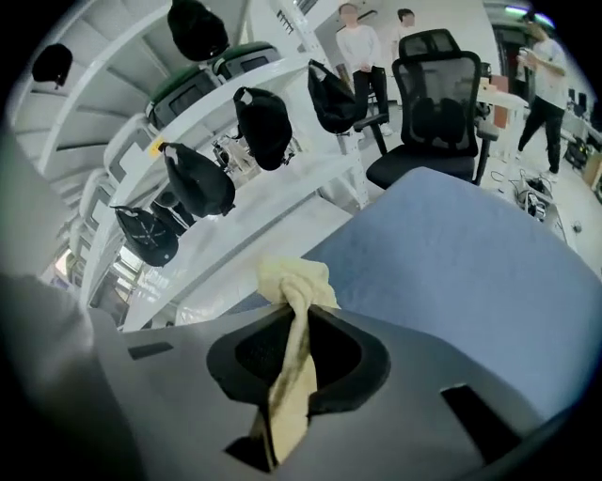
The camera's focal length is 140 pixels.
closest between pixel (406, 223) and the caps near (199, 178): Pixel (406, 223)
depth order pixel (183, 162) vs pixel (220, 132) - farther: Pixel (220, 132)
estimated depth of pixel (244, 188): 0.86 meters
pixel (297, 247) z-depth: 0.97 meters
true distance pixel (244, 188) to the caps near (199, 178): 0.58 meters
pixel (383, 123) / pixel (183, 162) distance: 1.98 meters
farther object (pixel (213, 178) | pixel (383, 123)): Pixel (383, 123)
